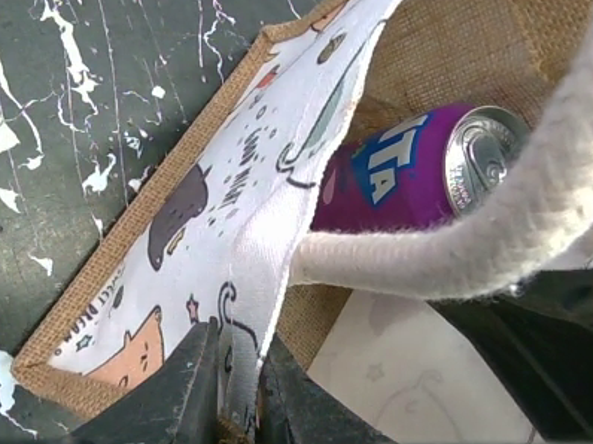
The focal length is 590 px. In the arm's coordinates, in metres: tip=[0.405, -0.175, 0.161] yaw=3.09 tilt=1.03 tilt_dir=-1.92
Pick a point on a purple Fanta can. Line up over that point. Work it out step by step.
Purple Fanta can: at (422, 173)
Spot straight below the gripper: (111, 330)
Offset right in the image ≈ 0.093 m
Offset up in the image ≈ 0.061 m
Image right, in the arm's axes = (cos(yaw), sin(yaw)) = (cos(3.09), sin(3.09)) = (-0.999, 0.052)
Image up, in the arm's axes = (-sin(yaw), cos(yaw)) = (-0.052, -0.999)
Move = offset right * image right + offset up * image up = 0.093 * (-0.999, 0.052) + 0.061 * (-0.052, -0.999) = (-0.096, -0.056) m
Target = tip + move = (0.405, -0.175) + (-0.096, -0.056) = (0.309, -0.231) m
Length of the move = sqrt((-0.096)^2 + (-0.056)^2) = 0.111 m
Lined up before moving (within 0.02 m)? 0.111 >= 0.02, so no
